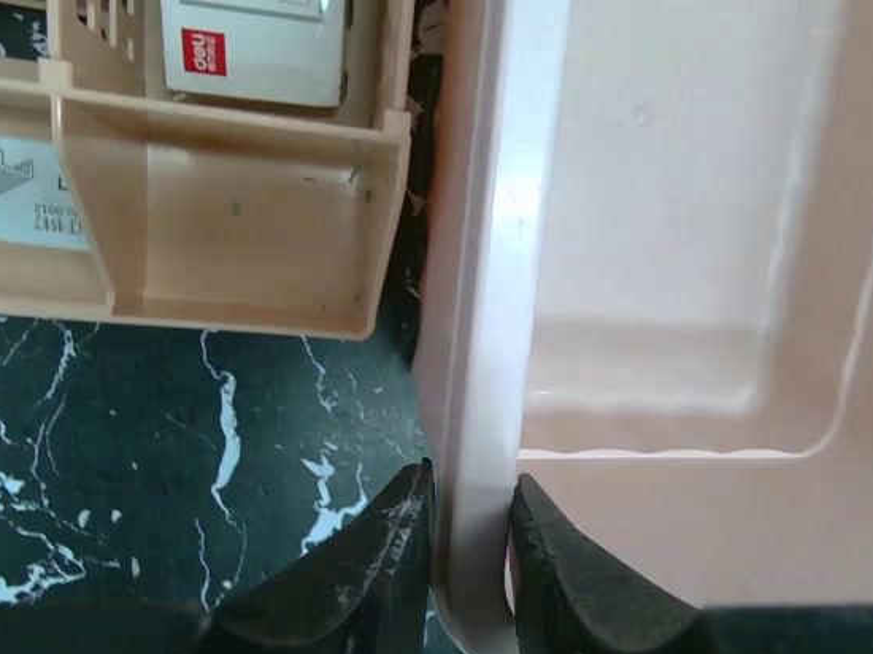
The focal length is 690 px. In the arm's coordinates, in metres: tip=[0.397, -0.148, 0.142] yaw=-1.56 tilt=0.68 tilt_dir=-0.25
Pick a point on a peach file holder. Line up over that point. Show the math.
Peach file holder: at (211, 221)
Going straight down, the gripper lands at: (469, 474)
Gap right in the image: about -0.067 m
Gap up in the image: about 0.056 m
Image right, in the arm's axes = (cos(yaw), sin(yaw)) = (cos(-1.56), sin(-1.56)) = (0.011, -1.000)
Image up, in the arm's axes = (-sin(yaw), cos(yaw)) = (1.000, 0.011)
Move = gap right * image right + gap up * image up = -0.067 * (0.011, -1.000) + 0.056 * (1.000, 0.011) = (0.055, 0.068) m
Goal = tip + move = (0.397, -0.148) + (0.055, 0.068) = (0.452, -0.080) m
Distance to move = sqrt(0.055^2 + 0.068^2) = 0.087 m
Lined up before moving (within 0.02 m)? 0.087 >= 0.02, so no
